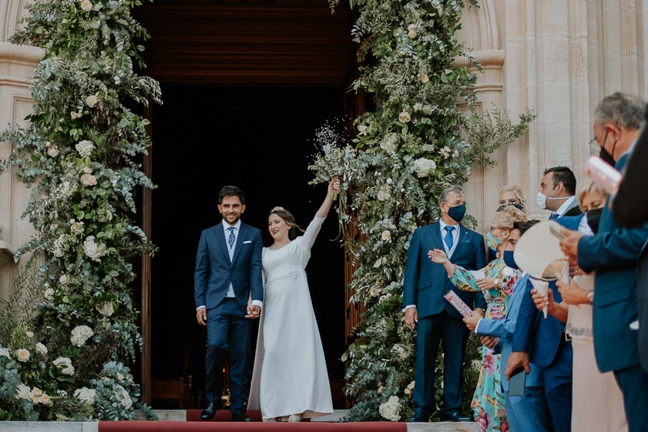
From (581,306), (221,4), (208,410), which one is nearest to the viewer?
(581,306)

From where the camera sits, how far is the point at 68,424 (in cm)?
896

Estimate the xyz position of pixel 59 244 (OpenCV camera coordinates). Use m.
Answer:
(-2.35, 0.25, 10.56)

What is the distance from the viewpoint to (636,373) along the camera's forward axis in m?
4.96

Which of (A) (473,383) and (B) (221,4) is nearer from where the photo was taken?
(A) (473,383)

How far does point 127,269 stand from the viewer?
35.8 ft

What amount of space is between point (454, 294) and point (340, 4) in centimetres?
689

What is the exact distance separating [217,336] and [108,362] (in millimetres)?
1103

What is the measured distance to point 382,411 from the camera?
33.5ft

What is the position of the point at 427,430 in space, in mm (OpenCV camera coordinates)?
(792, 1646, 9278)

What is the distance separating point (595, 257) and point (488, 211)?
6342mm

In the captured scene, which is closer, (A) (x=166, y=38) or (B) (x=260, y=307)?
(B) (x=260, y=307)

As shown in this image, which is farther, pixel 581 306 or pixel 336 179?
pixel 336 179

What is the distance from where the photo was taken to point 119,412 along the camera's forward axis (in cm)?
1015

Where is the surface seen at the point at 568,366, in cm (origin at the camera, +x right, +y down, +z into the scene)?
(135, 83, 668)

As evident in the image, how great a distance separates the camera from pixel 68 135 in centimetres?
1102

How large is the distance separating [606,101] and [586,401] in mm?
1762

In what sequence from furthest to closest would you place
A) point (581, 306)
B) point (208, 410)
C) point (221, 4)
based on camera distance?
point (221, 4), point (208, 410), point (581, 306)

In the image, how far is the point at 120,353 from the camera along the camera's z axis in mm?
10886

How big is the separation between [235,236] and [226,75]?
5895 millimetres

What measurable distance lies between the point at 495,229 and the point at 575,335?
1637 mm

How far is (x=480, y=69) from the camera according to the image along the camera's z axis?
11368mm

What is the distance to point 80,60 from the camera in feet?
35.8
